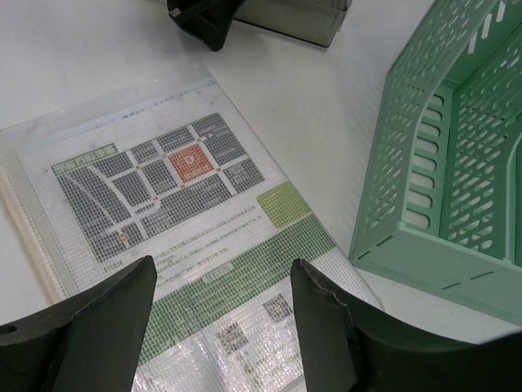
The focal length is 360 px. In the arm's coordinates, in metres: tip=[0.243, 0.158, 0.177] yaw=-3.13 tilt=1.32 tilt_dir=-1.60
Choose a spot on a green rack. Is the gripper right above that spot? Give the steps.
Green rack: pixel (443, 228)
Where the gripper would land: (199, 327)
Error right in the picture ≈ 0.229 m
Error up in the picture ≈ 0.096 m
Picture right, in the arm's axes = (cos(yaw), sin(yaw)) = (cos(-3.13), sin(-3.13)) = (-1.000, -0.012)
Picture up, in the arm's axes = (-sin(yaw), cos(yaw)) = (0.012, -1.000)
Move = error right × picture right + error up × picture up = 0.229 × (-1.000, -0.012) + 0.096 × (0.012, -1.000) = (-0.228, -0.099) m
Target = tip + move = (0.243, 0.158) + (-0.228, -0.099) = (0.015, 0.059) m
Length of the move = √((-0.228)² + (-0.099)²) = 0.249 m
Lined up (within 0.02 m)? 0.249 ≥ 0.02, so no
